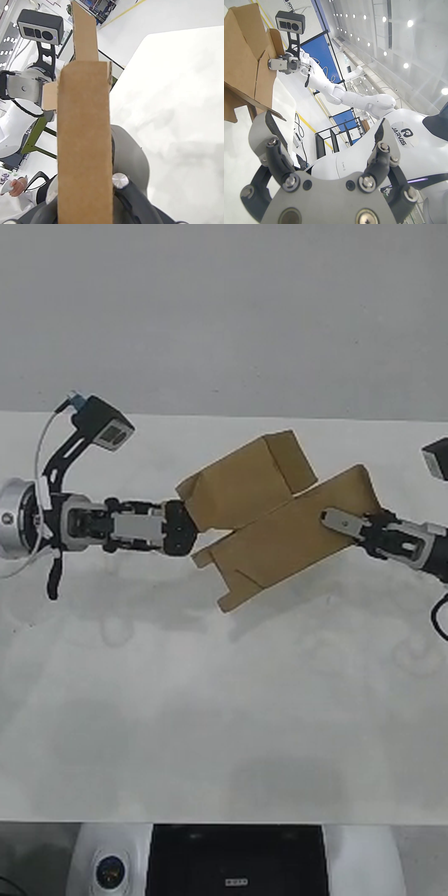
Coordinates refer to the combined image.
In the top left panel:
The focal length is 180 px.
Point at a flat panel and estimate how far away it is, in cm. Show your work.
Pixel: (83, 157)
Opposite edges: (57, 129), (110, 127)
Apparent span = √((110 - 57)² + (129 - 127)²) = 53 px
Real span ≈ 2.3 cm
Depth = focal length × real span / apparent span = 180 × 2.3 / 53 = 7.8 cm
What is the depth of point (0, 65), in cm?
595.1
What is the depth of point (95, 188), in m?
0.074
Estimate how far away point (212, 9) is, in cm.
126.2
